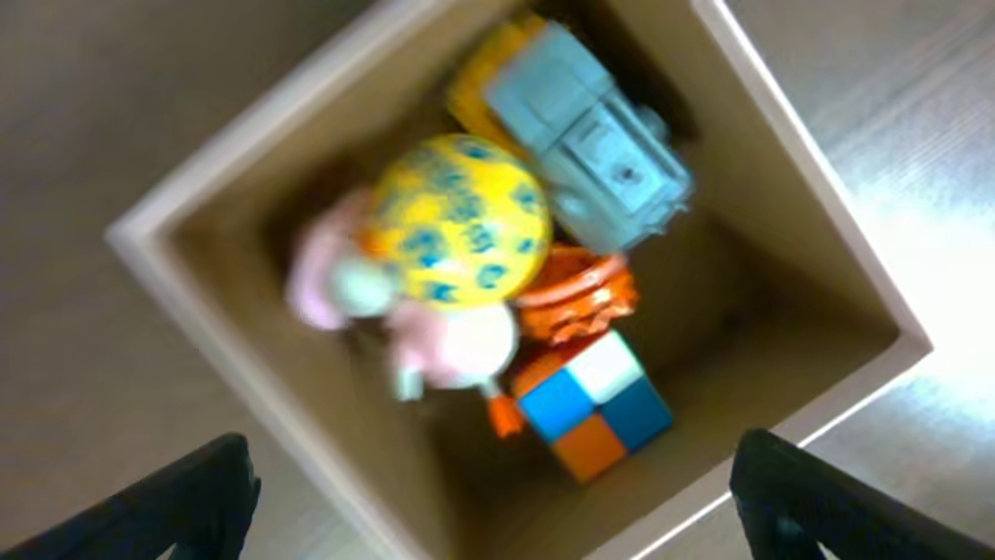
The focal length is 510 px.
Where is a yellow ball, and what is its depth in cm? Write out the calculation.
Location: (457, 227)
Edges: (406, 154), (513, 291)
Apparent size = √((513 − 406)² + (291 − 154)²) = 174 px
Real size ≈ 6.4 cm
Distance = focal length × real size / apparent size = 510 × 6.4 / 174 = 18.8 cm
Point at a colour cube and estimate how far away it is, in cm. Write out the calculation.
Location: (593, 405)
Edges: (554, 347), (626, 455)
Apparent size = √((626 − 554)² + (455 − 347)²) = 130 px
Real size ≈ 5.6 cm
Distance = focal length × real size / apparent size = 510 × 5.6 / 130 = 22.0 cm
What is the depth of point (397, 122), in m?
0.242
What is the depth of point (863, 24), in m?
0.246
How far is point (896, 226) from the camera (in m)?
0.259
